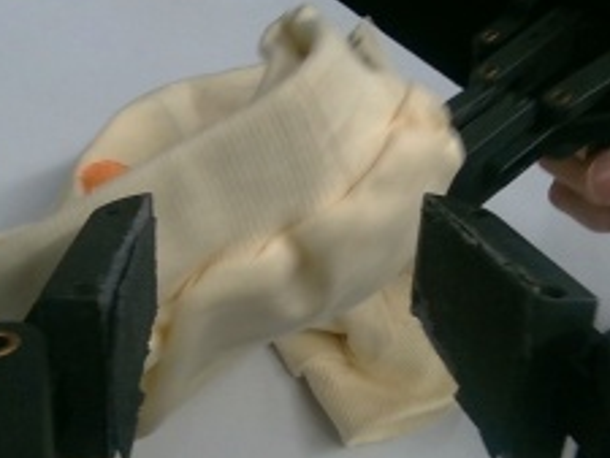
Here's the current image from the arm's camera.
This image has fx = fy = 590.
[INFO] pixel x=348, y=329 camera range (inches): 9.8
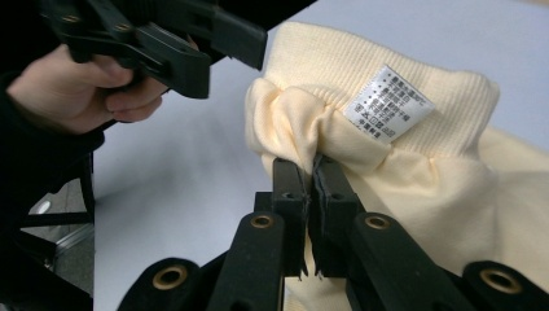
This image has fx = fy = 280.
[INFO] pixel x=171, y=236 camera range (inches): 10.5
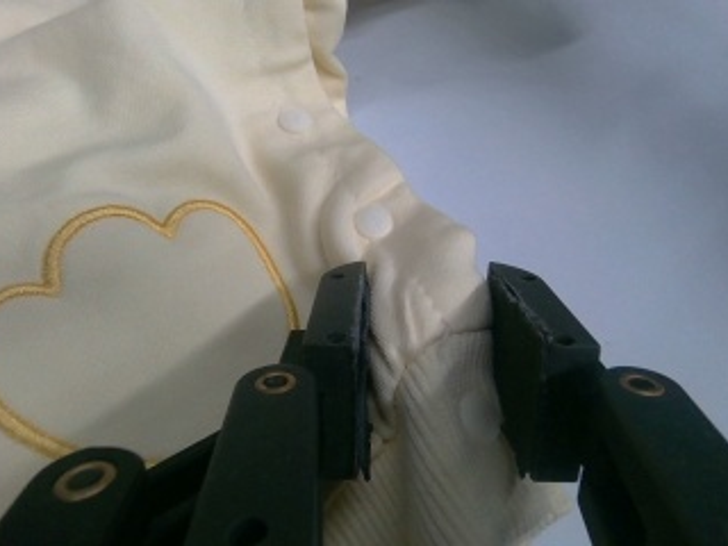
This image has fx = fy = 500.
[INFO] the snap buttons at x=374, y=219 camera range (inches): 4.0
